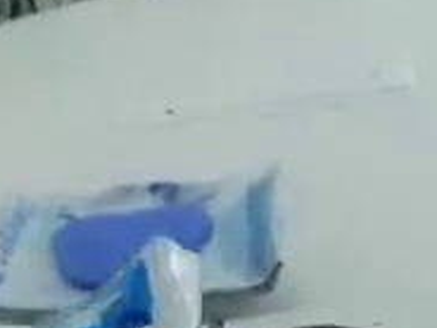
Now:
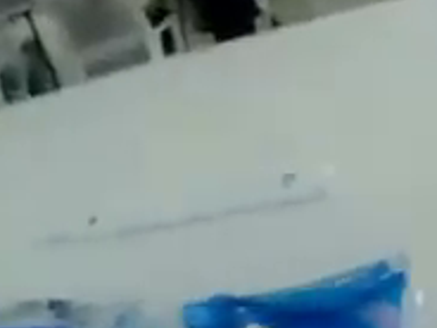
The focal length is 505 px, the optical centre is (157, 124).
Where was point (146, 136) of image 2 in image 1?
[196, 39]
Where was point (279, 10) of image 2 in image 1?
out of view
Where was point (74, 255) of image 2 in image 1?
[160, 142]
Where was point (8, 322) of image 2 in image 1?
[106, 207]
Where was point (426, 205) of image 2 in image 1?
out of view
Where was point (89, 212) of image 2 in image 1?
[159, 104]
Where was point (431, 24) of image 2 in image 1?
out of view
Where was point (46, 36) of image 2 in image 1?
out of view
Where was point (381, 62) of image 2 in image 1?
out of view
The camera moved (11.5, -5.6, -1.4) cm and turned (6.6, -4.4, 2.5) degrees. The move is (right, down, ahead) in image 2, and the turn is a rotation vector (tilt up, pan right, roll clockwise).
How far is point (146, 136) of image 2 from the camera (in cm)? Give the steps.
In image 1: (196, 39)
Lens distortion: small
With the camera's turn undone = (196, 39) rotated by (-6.6, 4.4, -2.5) degrees = (232, 95)
Parallax in x = 232 - 146 = 86 px
Pixels from centre = 232 - 157 = 75 px
Depth = (focal length * move right - pixels from centre * move ahead) / parallax = (505 * 11.5 - 75 * (-1.4)) / 86 = (5807.5 - (-105)) / 86 = 5912.5 / 86 = 68.8 cm
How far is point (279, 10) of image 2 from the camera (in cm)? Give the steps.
In image 1: out of view, so can't triangulate
Depth by eye ~ 320.5 cm
